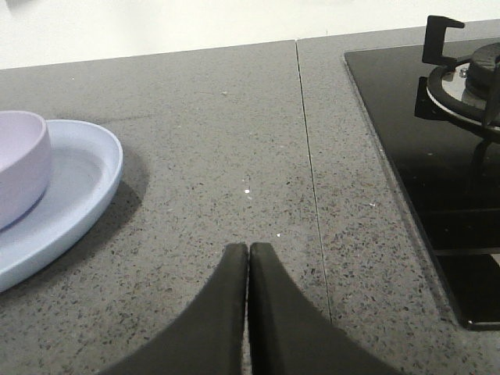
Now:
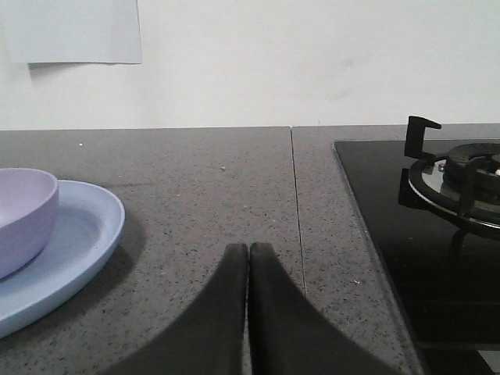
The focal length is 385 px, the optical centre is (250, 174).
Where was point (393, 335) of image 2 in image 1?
[412, 257]
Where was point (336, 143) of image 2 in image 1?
[346, 54]
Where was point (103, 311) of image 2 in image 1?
[112, 252]
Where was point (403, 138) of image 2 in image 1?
[421, 42]
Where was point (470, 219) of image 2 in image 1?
[495, 128]
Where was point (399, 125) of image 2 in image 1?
[416, 27]
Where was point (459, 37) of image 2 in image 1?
out of view
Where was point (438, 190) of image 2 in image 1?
[460, 98]
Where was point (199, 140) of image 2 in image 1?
[197, 64]
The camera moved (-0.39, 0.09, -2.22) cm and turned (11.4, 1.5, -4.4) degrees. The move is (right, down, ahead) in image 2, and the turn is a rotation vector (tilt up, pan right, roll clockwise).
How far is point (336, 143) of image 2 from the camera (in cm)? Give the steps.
Match in image 1: (346, 54)
Lens distortion: small
Without the rotation = (346, 54) rotated by (-11.4, -1.5, 4.4) degrees = (338, 141)
Parallax in x = 338 - 336 = 2 px, too small to triangulate
Estimated depth ~ 55.1 cm
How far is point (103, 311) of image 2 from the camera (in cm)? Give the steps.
Match in image 1: (112, 252)
Lens distortion: small
Without the rotation = (112, 252) rotated by (-11.4, -1.5, 4.4) degrees = (83, 325)
Parallax in x = 83 - 103 = -20 px
Pixels from centre = 83 - 250 = -167 px
Depth = (focal length * move right - pixels from centre * move ahead) / parallax = (385 * (-0.39) - (-167) * (-2.22)) / (-20) = (-150.15 - 370.74) / (-20) = -520.89 / (-20) = 26.0 cm
